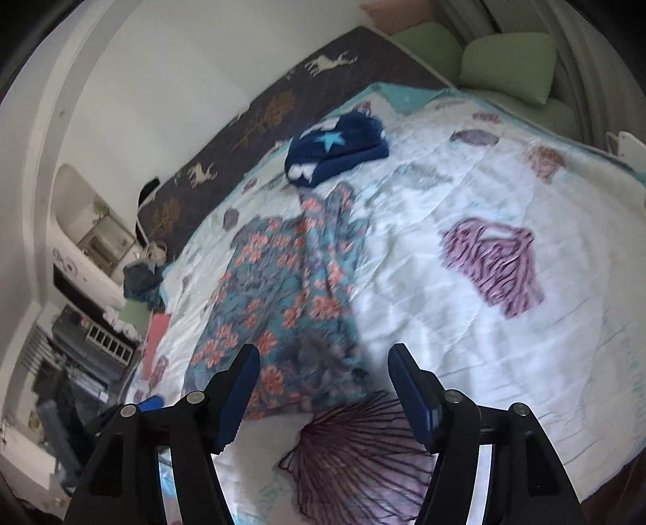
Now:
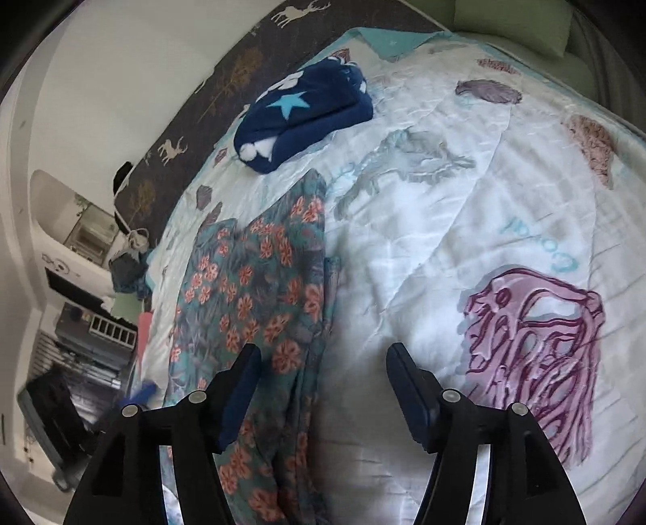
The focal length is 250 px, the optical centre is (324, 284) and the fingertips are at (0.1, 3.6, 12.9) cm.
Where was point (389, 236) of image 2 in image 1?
[399, 211]
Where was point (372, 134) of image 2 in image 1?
[388, 166]
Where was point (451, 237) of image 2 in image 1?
[435, 211]
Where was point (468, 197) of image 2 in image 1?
[446, 195]
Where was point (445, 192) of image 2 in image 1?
[432, 193]
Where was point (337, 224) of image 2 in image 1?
[365, 211]
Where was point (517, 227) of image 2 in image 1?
[475, 205]
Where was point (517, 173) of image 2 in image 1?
[478, 182]
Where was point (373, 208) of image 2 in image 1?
[388, 200]
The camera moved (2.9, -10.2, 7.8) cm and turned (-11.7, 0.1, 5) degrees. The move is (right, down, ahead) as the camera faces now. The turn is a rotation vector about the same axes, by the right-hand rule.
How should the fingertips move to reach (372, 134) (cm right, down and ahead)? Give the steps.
In image 1: (388, 166)
Lens distortion: large, but it mostly cancels out here
With the camera's turn undone = (388, 166) rotated by (11.7, -0.1, -5) degrees = (382, 90)
Parallax in y = 90 - 134 = -44 px
Pixels from centre = 90 - 284 = -194 px
Depth = (focal length * move down - pixels from centre * move ahead) / parallax = (250 * (-10.2) - (-194) * 7.8) / (-44) = (-2550 - (-1513.2)) / (-44) = -1036.8 / (-44) = 23.6 cm
Right of the camera ≈ 5.3 cm
Down from the camera ≈ -16.6 cm
From the fingertips = (right, down, depth) - fingertips = (5.3, -16.6, 23.6) - (0.1, 3.6, 12.9) = (5.2, -20.2, 10.7) cm
Is that point where the fingertips would close? no
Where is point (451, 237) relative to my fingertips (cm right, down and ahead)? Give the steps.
In image 1: (435, 211)
Lens distortion: too large to triangulate
Depth ≈ 13.3 cm
Right of the camera ≈ 7.6 cm
Down from the camera ≈ -2.8 cm
From the fingertips = (right, down, depth) - fingertips = (7.6, -2.8, 13.3) - (0.1, 3.6, 12.9) = (7.5, -6.4, 0.4) cm
Is that point where the fingertips would close? no
